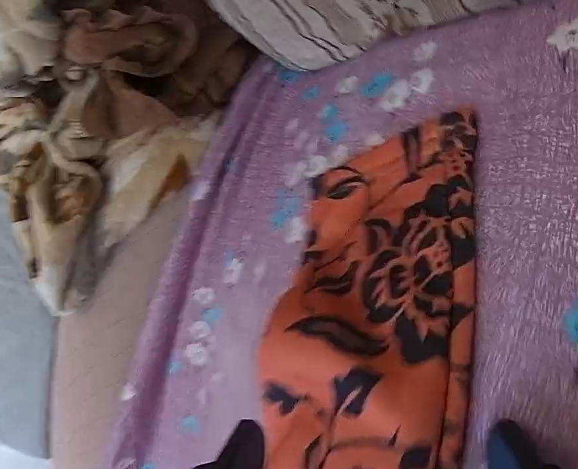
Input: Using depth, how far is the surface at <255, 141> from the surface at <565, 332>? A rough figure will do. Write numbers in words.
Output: thirty-seven centimetres
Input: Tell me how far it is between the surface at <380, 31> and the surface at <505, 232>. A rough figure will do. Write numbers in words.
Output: twenty centimetres
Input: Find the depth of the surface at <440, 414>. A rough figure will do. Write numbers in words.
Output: twelve centimetres
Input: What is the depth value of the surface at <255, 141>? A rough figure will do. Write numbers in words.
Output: forty-two centimetres
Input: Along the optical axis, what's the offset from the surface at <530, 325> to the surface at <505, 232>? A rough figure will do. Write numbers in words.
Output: two centimetres
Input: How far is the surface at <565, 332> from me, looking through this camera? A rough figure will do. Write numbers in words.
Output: ten centimetres
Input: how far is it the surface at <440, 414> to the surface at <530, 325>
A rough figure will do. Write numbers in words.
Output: four centimetres
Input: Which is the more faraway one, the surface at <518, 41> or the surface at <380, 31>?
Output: the surface at <380, 31>
